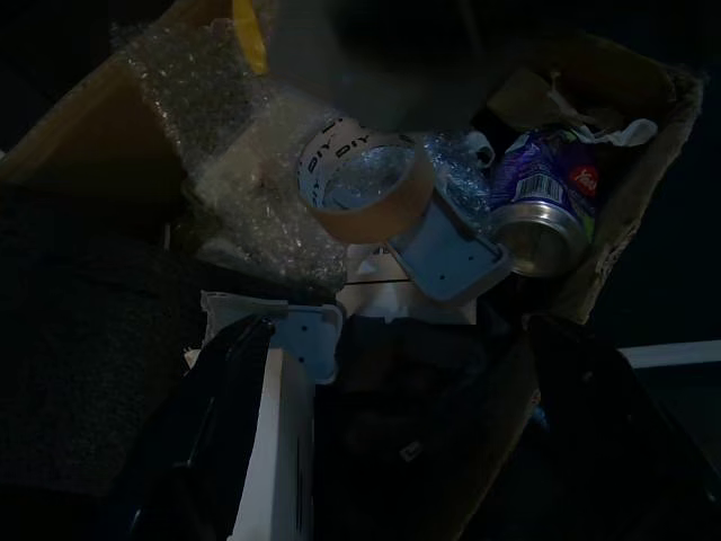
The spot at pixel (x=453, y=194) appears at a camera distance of 26 centimeters.
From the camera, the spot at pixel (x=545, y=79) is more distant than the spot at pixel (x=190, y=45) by 5 centimeters.
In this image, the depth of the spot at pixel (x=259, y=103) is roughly 25 centimeters.
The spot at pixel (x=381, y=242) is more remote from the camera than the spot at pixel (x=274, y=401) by 9 centimeters.
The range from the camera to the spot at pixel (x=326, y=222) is 24 centimeters.
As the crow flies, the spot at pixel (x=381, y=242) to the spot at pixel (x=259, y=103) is 10 centimeters.
